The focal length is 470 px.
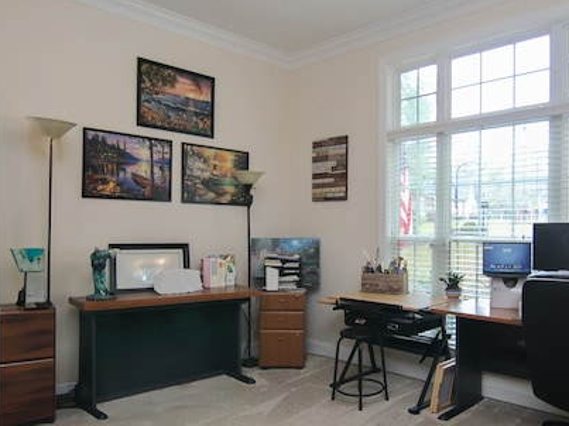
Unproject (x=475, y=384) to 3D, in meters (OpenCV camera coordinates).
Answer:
(1.44, 1.30, 3.34)

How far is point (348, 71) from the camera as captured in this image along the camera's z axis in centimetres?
467

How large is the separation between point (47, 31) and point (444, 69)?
3133 mm

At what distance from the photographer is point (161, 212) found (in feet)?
14.1

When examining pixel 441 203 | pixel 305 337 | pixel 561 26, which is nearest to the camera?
pixel 561 26

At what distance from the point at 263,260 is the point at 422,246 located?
153 centimetres

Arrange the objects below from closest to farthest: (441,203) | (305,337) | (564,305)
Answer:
1. (564,305)
2. (441,203)
3. (305,337)

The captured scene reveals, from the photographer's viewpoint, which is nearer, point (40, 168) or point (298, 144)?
point (40, 168)

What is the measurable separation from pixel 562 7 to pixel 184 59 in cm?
318

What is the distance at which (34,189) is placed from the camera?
374 centimetres

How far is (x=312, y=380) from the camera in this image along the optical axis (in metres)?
3.97

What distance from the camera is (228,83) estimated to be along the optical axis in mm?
4791

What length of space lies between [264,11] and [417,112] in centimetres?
161

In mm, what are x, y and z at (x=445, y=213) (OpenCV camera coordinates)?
(1379, 5, 3861)

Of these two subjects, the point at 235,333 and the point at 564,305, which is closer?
the point at 564,305

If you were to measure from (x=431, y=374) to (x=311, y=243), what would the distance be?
1.85 metres

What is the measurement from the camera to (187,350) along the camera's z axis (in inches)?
163

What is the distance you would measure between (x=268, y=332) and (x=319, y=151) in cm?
190

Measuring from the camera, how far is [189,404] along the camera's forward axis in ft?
11.6

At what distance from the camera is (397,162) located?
4.30 m

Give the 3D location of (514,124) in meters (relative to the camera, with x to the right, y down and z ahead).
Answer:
(1.79, -0.69, 3.46)

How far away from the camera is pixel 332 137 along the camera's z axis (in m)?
4.79

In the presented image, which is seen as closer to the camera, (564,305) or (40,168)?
(564,305)
